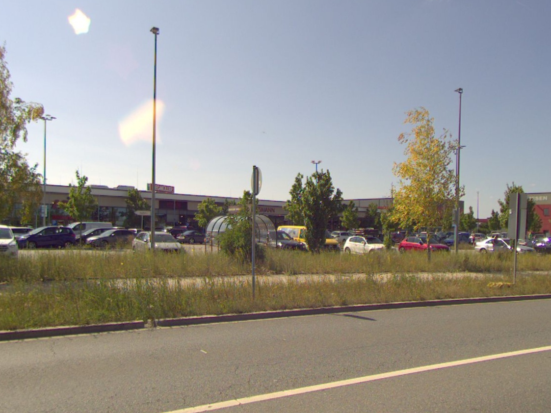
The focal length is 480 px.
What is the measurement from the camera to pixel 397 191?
74.1 feet

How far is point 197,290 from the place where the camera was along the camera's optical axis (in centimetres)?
959

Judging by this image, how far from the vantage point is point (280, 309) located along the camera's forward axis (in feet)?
29.3

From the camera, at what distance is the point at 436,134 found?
22.4 m

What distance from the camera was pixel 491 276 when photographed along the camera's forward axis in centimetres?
1593

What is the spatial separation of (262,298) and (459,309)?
3.97 m

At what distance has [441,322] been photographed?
8.32m

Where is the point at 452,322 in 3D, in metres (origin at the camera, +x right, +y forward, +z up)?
(2.94, 8.24, -1.89)

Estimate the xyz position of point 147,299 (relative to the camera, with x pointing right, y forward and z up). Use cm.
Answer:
(-229, 844, -160)

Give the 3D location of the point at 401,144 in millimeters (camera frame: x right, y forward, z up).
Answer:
(5867, 23232, 2745)

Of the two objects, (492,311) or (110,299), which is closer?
(110,299)

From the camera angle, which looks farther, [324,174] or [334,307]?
[324,174]

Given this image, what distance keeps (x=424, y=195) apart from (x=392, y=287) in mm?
9536

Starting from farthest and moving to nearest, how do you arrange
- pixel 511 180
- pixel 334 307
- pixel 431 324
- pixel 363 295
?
pixel 511 180 → pixel 363 295 → pixel 334 307 → pixel 431 324

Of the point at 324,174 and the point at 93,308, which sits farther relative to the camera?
the point at 324,174

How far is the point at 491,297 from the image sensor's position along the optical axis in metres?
12.3

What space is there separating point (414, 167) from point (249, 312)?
16609mm

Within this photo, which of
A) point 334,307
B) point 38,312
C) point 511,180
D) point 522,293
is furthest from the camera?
point 511,180

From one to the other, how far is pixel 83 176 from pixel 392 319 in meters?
30.5

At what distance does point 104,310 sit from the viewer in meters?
7.92

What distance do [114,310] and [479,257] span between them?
1857cm

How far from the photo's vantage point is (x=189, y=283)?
34.7 feet

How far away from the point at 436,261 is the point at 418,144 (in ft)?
17.3
